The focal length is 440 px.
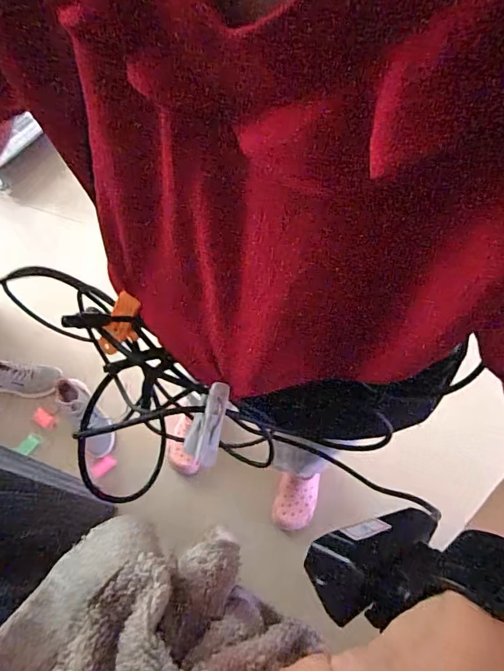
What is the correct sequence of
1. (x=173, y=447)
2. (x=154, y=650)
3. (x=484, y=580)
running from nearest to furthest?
(x=154, y=650)
(x=484, y=580)
(x=173, y=447)

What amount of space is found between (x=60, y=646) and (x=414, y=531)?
181 mm

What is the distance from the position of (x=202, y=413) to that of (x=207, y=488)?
970 millimetres

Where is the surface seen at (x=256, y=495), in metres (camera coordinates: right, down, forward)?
(0.013, 0.446, 1.233)

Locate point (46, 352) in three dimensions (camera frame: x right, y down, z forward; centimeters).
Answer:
(-54.2, 4.4, 117.4)

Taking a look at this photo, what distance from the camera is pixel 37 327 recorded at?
1144 mm

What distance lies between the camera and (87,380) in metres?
1.229

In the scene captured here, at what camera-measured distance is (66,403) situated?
113.5 cm

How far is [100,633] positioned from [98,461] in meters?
1.091

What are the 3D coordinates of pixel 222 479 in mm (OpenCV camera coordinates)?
(-82, 402, 1237)

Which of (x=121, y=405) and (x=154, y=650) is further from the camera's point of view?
(x=121, y=405)

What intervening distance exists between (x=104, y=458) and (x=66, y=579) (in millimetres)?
1085

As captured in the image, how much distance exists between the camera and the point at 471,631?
147 millimetres

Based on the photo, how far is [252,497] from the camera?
48.45 inches

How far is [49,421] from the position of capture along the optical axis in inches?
46.51

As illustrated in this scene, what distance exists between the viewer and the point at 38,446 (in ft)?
3.801

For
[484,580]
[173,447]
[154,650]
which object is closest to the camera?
[154,650]

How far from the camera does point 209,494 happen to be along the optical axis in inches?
47.54

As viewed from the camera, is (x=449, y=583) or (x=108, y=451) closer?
(x=449, y=583)

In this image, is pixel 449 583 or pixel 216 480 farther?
pixel 216 480

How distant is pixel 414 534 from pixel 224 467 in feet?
3.479

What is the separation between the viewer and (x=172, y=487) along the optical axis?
117.6 centimetres
